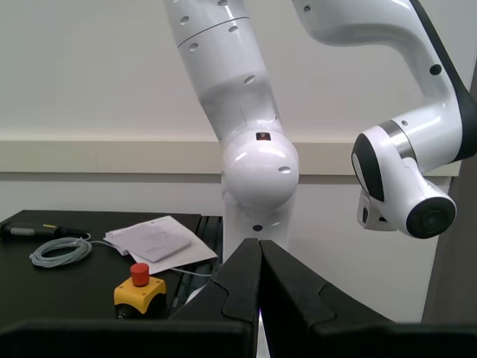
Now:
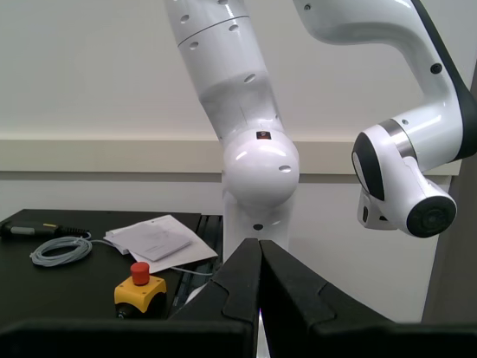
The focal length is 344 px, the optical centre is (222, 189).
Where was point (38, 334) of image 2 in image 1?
on the gripper
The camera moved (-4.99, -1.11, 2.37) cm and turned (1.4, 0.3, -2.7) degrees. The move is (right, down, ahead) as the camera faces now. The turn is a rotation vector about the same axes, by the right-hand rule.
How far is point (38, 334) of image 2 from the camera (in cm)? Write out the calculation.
Same point in image 1: it moves with the camera, so can't triangulate
Depth by eye ≈ 3.9 cm
